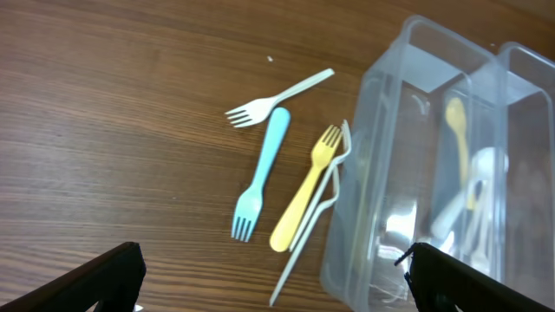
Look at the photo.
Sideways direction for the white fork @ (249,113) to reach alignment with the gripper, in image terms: right.
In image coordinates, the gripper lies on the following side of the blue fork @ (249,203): right.
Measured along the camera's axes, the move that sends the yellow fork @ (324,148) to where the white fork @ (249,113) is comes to 9 centimeters left, 4 centimeters up and 1 centimeter back.
